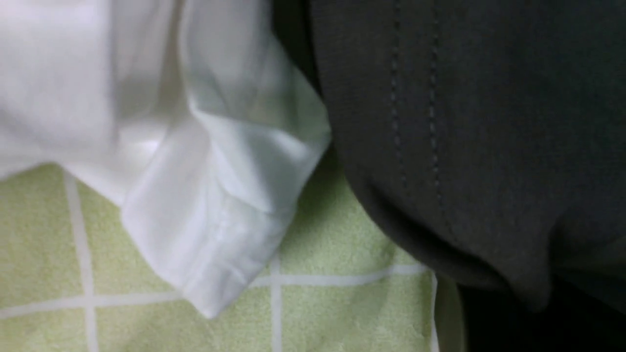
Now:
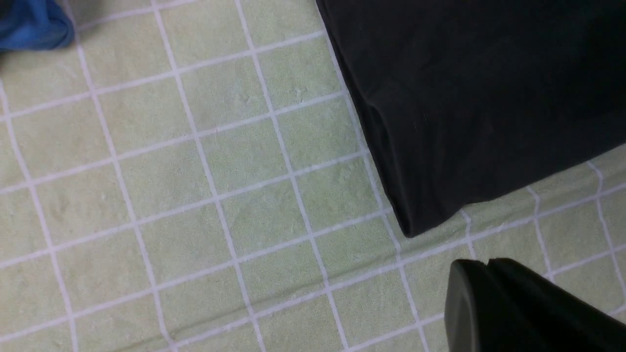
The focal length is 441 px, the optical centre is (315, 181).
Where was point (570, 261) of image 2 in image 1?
out of view
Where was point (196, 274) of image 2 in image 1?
out of view
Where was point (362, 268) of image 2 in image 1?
out of view
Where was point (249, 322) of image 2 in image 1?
out of view
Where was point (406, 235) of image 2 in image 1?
out of view
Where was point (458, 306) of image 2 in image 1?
on the gripper
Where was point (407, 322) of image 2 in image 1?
out of view
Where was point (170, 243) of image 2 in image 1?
out of view
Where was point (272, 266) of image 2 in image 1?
out of view
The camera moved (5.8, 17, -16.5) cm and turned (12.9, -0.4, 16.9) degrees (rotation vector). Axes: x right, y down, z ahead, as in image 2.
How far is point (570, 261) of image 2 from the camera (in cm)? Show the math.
Same point in image 1: out of view, so can't triangulate
Depth by eye: about 29.6 cm
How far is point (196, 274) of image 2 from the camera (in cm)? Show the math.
Same point in image 1: out of view, so can't triangulate
Depth by eye: about 26.3 cm
